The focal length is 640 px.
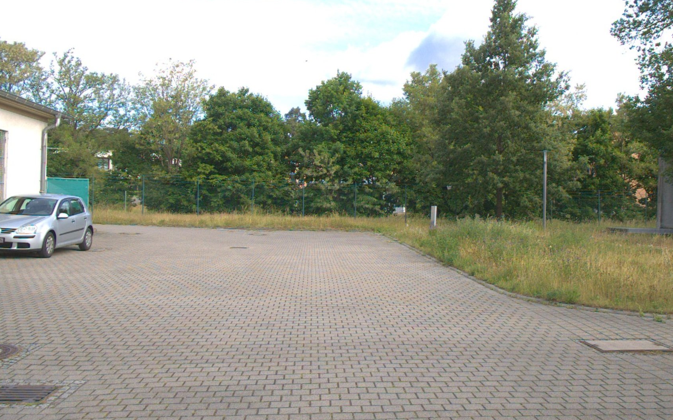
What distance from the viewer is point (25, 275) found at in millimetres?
12072

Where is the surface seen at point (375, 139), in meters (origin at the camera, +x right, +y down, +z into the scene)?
(2.98, -5.21, 48.96)

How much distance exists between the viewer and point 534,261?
1176cm

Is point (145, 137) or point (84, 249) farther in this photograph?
point (145, 137)

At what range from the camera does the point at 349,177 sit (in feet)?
157

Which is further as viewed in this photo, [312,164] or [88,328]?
[312,164]

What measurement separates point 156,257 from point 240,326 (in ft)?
28.2

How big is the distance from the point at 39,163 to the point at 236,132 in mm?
27658

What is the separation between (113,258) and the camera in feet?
51.0

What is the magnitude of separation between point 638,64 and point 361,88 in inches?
1289

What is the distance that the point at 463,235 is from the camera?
17066 mm

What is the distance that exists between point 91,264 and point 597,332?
1049 centimetres

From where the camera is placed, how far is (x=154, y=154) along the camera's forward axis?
177 feet

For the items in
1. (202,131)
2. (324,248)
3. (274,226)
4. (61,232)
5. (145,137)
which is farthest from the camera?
(145,137)

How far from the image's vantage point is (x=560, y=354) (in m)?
6.58

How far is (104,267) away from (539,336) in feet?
30.4

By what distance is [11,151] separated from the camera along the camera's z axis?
19629 millimetres

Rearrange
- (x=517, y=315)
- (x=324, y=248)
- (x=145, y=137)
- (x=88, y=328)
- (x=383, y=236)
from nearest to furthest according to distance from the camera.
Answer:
(x=88, y=328), (x=517, y=315), (x=324, y=248), (x=383, y=236), (x=145, y=137)

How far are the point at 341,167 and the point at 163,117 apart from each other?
552 inches

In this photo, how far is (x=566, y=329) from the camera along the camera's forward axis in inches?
307

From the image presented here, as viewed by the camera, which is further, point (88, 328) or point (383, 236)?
point (383, 236)

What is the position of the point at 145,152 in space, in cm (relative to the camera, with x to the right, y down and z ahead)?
(-1551, -446, 5253)

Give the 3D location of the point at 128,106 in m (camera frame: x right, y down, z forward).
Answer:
(-17.11, -8.10, 53.20)
